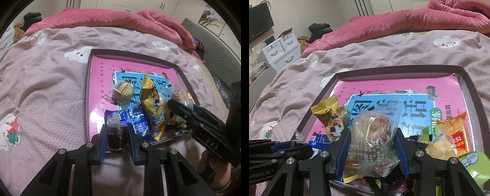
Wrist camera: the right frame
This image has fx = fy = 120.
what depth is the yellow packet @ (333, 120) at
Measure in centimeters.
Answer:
~14.0 cm
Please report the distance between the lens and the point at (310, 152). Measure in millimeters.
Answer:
~141 mm
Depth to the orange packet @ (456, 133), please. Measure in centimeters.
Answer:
~10.5 cm
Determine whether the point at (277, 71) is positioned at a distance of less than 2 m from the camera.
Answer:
yes
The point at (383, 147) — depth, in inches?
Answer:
~3.8 in
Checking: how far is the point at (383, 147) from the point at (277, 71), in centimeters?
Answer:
~150.9 cm
